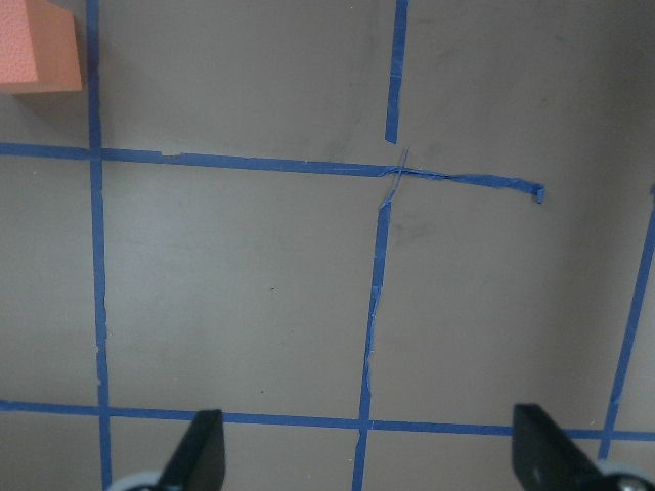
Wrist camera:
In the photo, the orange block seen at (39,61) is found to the left of the gripper.
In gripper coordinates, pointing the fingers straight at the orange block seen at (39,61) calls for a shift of 21.3 cm left and 16.7 cm up.
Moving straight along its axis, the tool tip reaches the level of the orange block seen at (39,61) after 18.0 cm.
